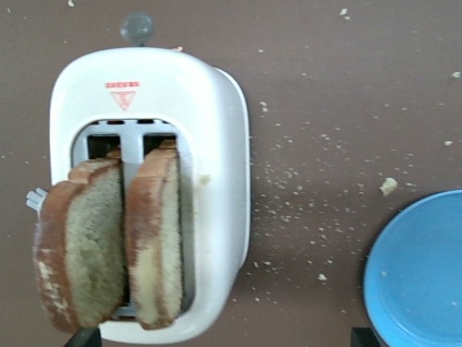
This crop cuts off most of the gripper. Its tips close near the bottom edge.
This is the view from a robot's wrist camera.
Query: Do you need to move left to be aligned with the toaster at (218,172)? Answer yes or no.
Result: yes
